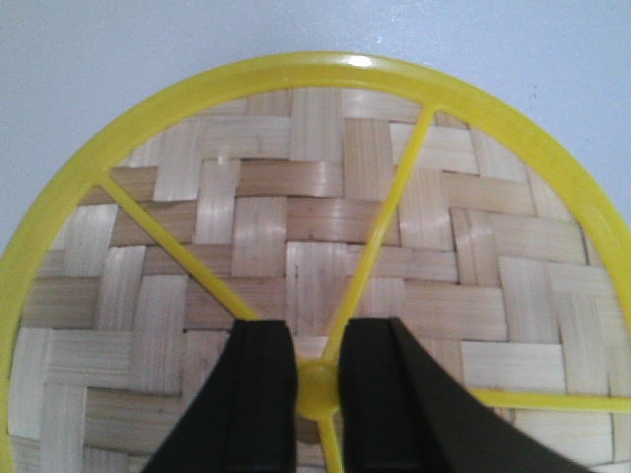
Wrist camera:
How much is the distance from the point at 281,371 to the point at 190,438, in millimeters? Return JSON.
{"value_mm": 22}
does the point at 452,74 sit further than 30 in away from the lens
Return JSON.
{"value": false}
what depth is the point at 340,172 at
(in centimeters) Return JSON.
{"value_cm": 16.8}
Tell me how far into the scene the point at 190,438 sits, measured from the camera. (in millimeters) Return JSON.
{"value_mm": 77}
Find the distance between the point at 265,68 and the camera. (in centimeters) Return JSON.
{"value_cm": 17.9}
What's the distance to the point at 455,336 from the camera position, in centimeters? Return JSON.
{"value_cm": 15.3}
